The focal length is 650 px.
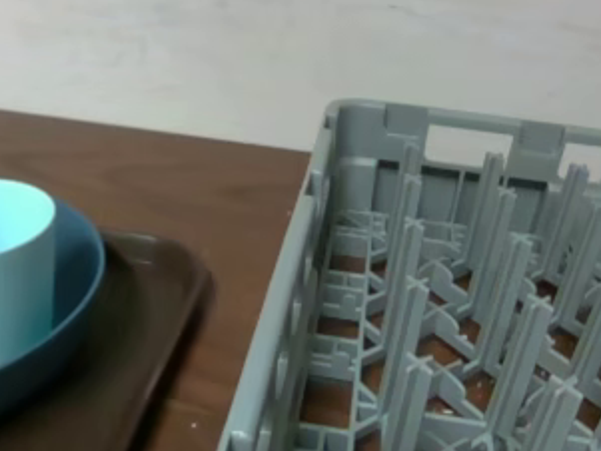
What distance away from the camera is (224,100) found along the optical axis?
0.61m

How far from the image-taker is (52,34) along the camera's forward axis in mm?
611

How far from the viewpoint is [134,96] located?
62.7cm

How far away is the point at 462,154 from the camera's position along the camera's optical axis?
550 millimetres

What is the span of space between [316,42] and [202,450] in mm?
386

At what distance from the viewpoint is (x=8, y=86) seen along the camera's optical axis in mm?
642

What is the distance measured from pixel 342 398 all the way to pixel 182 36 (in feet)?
1.28

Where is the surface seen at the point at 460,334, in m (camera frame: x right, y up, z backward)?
(0.092, -0.063, -0.371)

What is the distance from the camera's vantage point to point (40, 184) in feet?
1.71

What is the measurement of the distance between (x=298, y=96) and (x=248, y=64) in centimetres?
5.4

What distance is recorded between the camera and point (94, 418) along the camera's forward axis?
0.31 meters

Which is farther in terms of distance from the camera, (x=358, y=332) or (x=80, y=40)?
(x=80, y=40)

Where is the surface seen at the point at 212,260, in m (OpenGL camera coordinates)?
(-0.061, -0.024, -0.449)

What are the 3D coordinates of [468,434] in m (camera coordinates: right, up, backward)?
(0.080, -0.099, -0.303)

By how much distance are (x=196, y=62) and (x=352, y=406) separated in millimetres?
392

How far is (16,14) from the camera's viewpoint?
1.993 ft

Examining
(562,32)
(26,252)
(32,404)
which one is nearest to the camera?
(26,252)

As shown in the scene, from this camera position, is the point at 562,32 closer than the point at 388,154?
No

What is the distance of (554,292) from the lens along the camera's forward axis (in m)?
0.45

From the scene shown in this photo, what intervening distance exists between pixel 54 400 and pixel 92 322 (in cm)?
6.3

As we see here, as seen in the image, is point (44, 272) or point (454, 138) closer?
point (44, 272)

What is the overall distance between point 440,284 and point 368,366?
0.316 feet

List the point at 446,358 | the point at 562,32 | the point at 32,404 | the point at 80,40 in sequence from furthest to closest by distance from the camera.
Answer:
1. the point at 80,40
2. the point at 562,32
3. the point at 446,358
4. the point at 32,404
